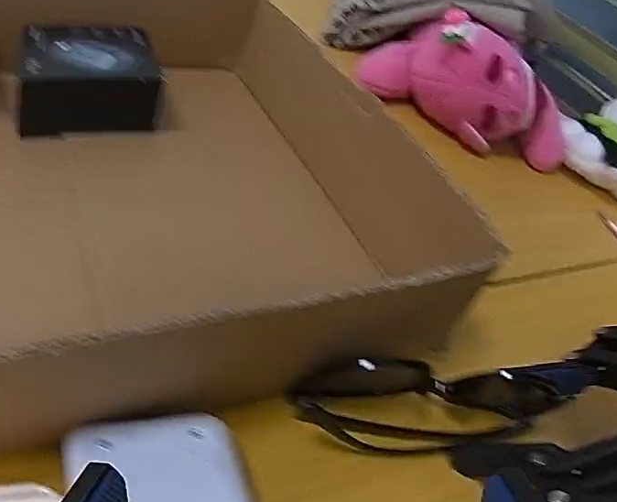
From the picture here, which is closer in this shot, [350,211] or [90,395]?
[90,395]

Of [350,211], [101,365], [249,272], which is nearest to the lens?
[101,365]

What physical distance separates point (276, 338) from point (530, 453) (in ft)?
0.414

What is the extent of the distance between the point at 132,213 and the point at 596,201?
0.495 meters

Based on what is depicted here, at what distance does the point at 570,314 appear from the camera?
0.387 metres

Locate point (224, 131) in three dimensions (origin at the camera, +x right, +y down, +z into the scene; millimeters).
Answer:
(-63, -91, 418)

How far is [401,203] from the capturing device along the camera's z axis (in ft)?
1.066

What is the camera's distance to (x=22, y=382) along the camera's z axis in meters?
0.153

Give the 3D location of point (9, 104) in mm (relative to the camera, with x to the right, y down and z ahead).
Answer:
(-221, -115, 370)

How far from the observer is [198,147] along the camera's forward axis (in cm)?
38.9

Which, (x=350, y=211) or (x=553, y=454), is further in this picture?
(x=350, y=211)

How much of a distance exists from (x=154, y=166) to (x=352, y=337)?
19.4 centimetres

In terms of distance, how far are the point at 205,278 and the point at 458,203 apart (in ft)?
0.451

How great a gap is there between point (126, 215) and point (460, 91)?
13.53 inches

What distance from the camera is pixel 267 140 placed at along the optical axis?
16.73 inches

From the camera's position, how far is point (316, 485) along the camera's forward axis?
0.227 m

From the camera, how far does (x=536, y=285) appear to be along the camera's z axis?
0.401 meters

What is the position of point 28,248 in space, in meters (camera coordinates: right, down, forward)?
(-0.147, -0.004, 0.272)

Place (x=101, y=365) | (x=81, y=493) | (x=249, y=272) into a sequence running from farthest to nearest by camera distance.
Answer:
(x=249, y=272) → (x=101, y=365) → (x=81, y=493)

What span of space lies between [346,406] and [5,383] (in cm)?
16.3

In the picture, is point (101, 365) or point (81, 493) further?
point (101, 365)

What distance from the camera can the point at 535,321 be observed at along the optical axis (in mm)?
366

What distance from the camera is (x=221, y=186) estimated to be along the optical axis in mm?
363
